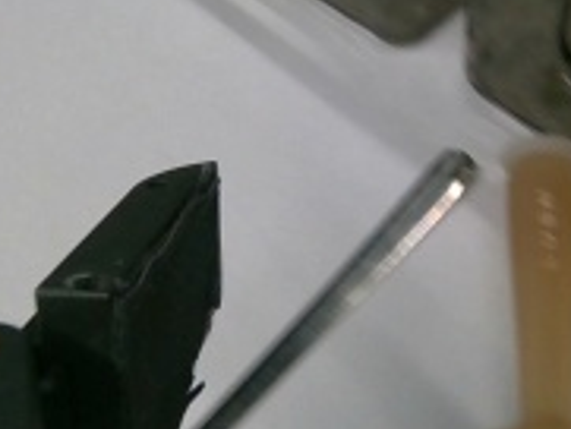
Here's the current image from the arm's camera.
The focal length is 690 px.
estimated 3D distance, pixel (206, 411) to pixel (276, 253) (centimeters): 4.3
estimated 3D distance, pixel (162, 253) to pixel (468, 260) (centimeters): 11.0
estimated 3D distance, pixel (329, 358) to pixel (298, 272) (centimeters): 2.5
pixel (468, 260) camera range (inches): 6.7
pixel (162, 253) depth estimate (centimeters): 7.7
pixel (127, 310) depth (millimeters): 69
